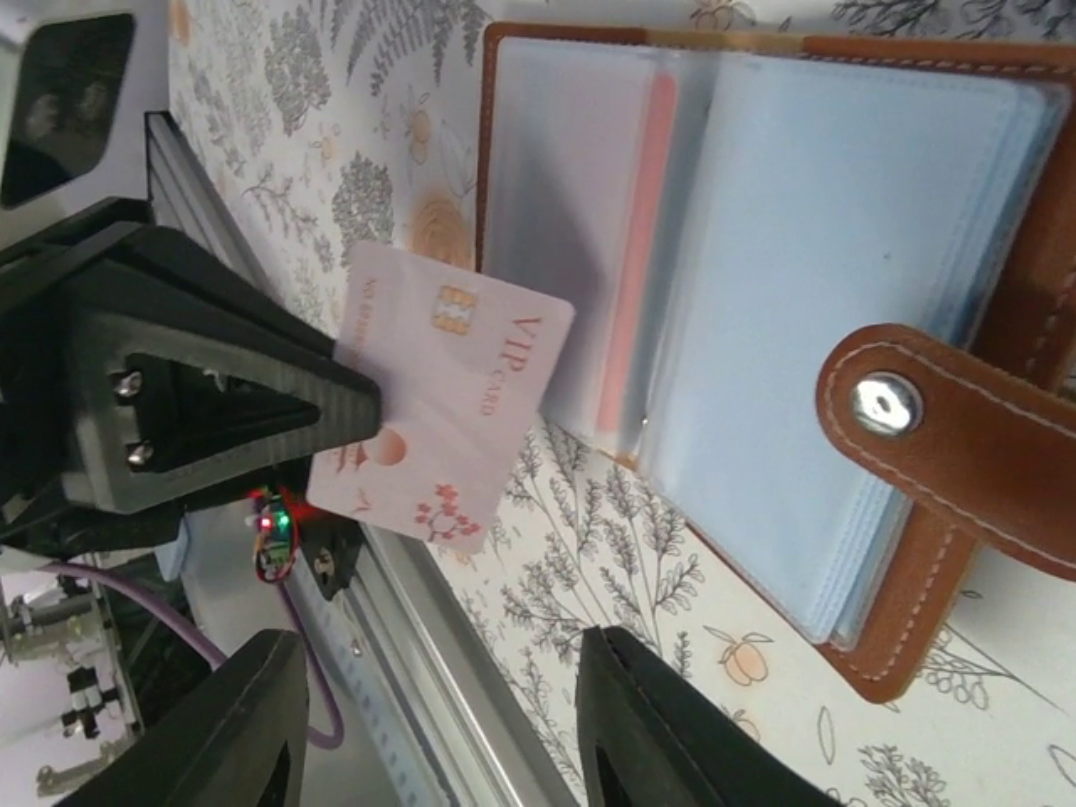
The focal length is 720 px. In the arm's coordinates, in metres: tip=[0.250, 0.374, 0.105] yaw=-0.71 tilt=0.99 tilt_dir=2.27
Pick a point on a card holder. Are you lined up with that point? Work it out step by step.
Card holder: pixel (1024, 500)
Going straight down, the gripper lands at: (796, 519)
Gap right in the picture: about 0.037 m
Gap up in the picture: about 0.021 m
Picture right, in the arm's axes = (cos(yaw), sin(yaw)) = (cos(-0.71), sin(-0.71)) = (0.758, -0.652)
Picture up, in the arm's axes = (-sin(yaw), cos(yaw)) = (0.652, 0.758)
Move = gap right * picture right + gap up * picture up = 0.037 * (0.758, -0.652) + 0.021 * (0.652, 0.758) = (0.042, -0.008) m
Target = tip + move = (0.250, 0.374) + (0.042, -0.008) = (0.292, 0.366) m
Distance to move = sqrt(0.042^2 + (-0.008)^2) = 0.043 m
Lined up (within 0.02 m)? 0.043 >= 0.02, so no
